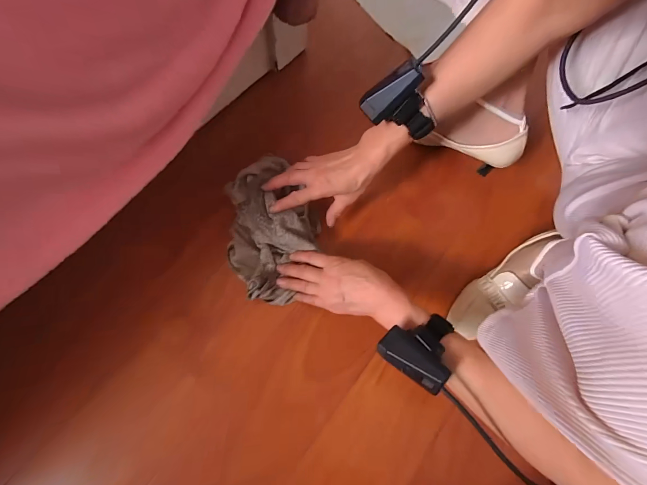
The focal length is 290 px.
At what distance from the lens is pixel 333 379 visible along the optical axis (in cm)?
40.9

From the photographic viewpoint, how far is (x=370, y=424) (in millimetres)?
396

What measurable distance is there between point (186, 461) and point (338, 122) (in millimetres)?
609

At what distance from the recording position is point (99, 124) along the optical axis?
0.258 metres

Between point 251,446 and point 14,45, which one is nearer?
point 14,45

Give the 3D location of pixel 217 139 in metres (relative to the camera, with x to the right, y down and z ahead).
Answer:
(-0.185, -0.181, 0.502)

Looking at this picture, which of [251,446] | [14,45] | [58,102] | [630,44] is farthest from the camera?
[251,446]

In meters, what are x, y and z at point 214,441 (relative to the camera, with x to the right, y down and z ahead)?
(-0.145, 0.265, 0.383)

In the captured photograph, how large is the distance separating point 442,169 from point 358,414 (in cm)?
43.0

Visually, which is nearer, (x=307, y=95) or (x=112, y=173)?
(x=112, y=173)

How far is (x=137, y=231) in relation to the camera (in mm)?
422

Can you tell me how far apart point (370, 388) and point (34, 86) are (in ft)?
1.532

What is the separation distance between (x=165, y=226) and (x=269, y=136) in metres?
0.254

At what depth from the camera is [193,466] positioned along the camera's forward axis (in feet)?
1.208

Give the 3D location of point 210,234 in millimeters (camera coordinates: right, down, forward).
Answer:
(-181, -12, 461)

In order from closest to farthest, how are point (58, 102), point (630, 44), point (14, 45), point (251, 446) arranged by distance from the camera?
point (14, 45), point (58, 102), point (630, 44), point (251, 446)

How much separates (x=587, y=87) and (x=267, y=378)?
0.551 m

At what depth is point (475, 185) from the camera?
54.3 centimetres

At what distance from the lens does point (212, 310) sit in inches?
16.99

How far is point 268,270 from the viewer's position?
0.437m

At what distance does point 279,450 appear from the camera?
38.3 centimetres

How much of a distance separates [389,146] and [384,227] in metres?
0.155
